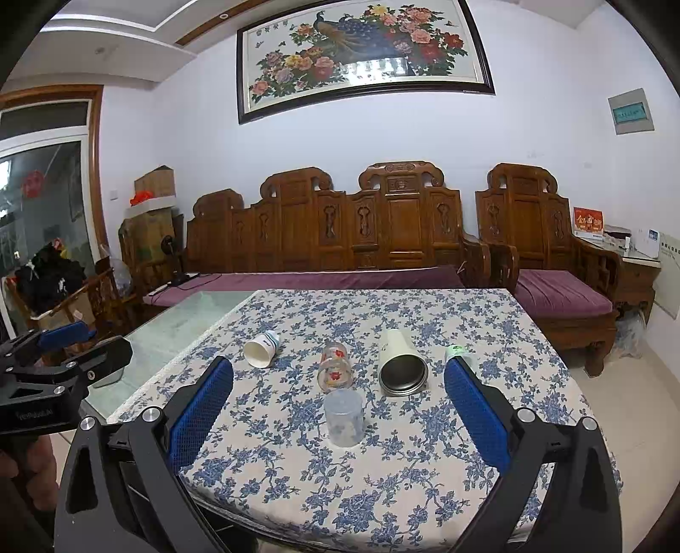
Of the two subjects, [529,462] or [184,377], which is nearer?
[529,462]

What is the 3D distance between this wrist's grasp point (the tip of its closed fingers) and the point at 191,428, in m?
0.079

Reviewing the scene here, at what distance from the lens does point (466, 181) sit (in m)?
1.373

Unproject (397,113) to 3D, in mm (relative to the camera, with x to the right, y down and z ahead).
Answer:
(367, -1075, 1346)

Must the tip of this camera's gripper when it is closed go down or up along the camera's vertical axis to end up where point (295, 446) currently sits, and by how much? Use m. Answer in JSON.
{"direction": "down", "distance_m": 0.219}

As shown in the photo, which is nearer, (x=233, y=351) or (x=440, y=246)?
(x=233, y=351)

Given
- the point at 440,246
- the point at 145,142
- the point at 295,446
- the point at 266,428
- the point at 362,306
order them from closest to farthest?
1. the point at 295,446
2. the point at 266,428
3. the point at 362,306
4. the point at 440,246
5. the point at 145,142

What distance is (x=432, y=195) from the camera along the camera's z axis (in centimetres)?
142.7

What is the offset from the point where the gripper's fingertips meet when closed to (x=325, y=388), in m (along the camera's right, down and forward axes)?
(-0.027, 0.164, 0.359)

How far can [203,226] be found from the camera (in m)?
1.919

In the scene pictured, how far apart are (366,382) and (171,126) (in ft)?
8.837

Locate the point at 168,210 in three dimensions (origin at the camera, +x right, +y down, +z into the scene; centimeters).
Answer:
(-147.5, -66.1, 185.6)

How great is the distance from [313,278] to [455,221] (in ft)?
2.995

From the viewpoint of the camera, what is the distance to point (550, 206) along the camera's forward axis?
3.913 feet

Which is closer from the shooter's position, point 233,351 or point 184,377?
point 184,377

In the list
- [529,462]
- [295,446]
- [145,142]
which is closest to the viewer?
[529,462]

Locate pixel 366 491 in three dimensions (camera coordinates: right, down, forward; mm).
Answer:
(37, 274, 272)

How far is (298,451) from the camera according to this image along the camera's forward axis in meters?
0.349

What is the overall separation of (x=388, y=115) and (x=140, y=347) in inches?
68.73

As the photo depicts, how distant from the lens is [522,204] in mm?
1258

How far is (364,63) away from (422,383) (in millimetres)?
1839

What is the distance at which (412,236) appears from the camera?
1.496m

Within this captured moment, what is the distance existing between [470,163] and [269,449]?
167.8cm

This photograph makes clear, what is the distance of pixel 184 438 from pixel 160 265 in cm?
215.0

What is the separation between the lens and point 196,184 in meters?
1.889

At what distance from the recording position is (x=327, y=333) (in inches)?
27.37

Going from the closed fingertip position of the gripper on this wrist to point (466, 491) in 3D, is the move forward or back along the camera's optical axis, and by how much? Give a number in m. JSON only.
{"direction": "forward", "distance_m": 0.107}
